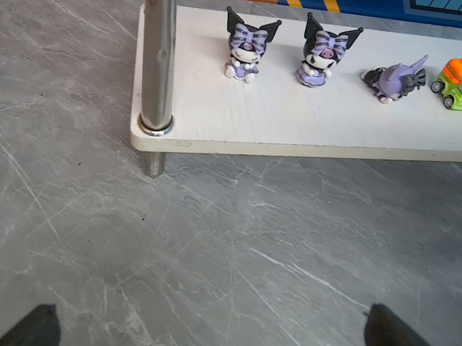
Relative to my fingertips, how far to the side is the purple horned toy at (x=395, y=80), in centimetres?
18.2 cm right.
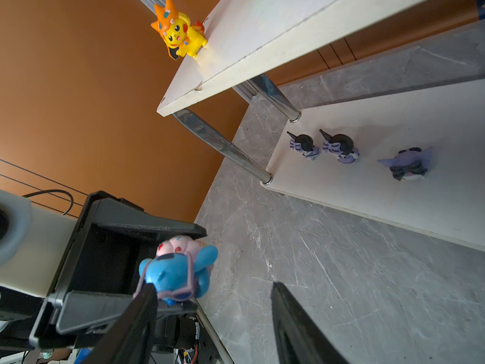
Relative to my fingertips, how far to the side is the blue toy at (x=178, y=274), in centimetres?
1.9 cm left.
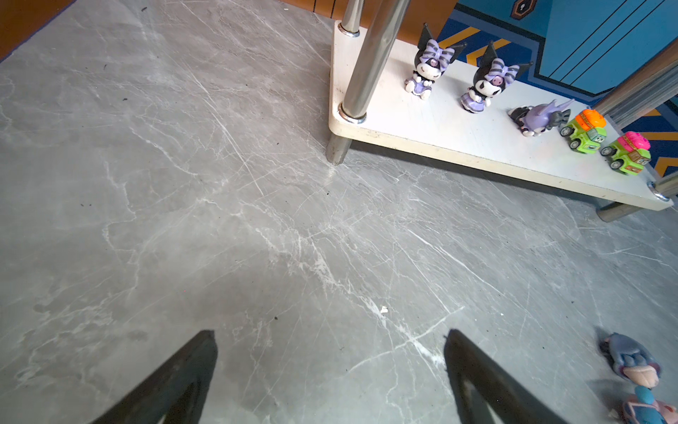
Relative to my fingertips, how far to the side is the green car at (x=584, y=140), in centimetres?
33.8 cm right.
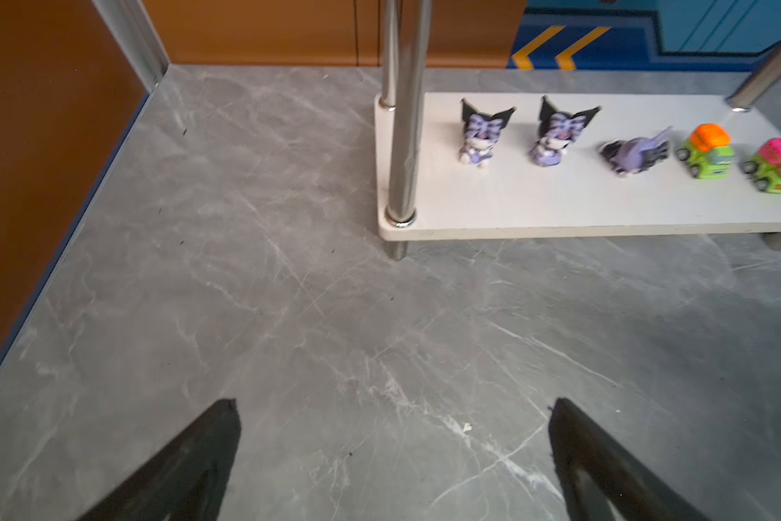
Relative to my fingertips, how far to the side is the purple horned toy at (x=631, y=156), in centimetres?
23.6 cm right.
